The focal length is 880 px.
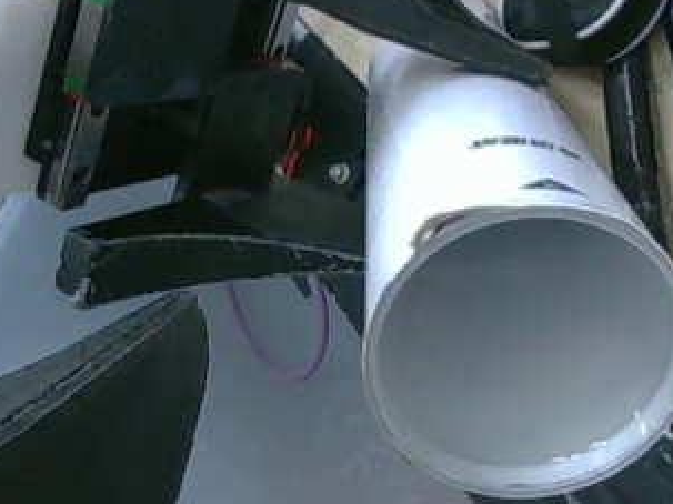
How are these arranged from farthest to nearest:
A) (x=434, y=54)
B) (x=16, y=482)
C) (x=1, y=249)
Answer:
(x=1, y=249), (x=434, y=54), (x=16, y=482)

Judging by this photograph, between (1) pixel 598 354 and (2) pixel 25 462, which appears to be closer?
(2) pixel 25 462

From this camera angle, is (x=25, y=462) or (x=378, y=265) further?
(x=378, y=265)

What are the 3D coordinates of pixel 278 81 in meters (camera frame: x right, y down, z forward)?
(-0.018, -0.055, 0.284)

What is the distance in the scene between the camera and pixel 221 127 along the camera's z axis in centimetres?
27.1

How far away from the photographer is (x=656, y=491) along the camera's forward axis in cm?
40.7

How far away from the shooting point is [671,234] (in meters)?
0.419

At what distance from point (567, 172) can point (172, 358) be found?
9.0 centimetres

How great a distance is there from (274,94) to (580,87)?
9.43 inches

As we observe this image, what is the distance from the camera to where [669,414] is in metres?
0.177

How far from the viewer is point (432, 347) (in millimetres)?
184

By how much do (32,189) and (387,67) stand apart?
0.112m

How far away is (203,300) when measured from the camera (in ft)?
2.233

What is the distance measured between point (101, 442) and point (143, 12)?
13.7 cm

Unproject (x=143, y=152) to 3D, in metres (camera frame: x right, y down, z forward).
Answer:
(-0.056, -0.030, 0.267)

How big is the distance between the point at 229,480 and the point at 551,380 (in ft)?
1.561

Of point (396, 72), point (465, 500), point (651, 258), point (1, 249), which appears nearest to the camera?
point (651, 258)

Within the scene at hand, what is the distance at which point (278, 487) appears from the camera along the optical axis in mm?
593

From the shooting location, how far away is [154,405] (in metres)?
0.129

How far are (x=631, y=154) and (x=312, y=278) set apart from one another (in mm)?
250

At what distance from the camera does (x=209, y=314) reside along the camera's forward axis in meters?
0.672

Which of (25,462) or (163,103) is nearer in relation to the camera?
(25,462)

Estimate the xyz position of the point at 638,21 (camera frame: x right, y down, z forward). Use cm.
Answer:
(14.8, -11.3, 40.8)
